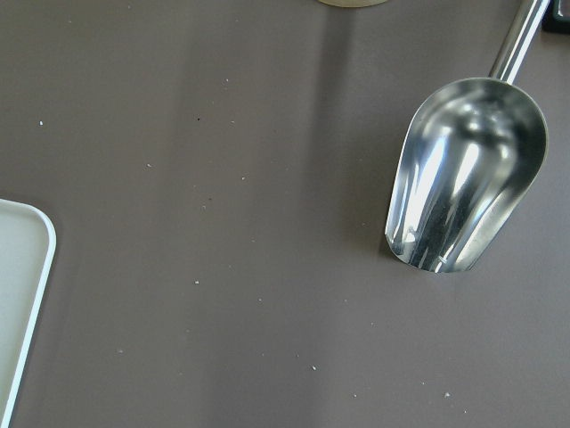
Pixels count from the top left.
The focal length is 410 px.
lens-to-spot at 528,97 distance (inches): 11.4
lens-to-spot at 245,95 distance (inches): 14.4
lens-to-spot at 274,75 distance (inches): 14.4
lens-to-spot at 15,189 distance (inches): 14.8
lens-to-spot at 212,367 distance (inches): 13.2
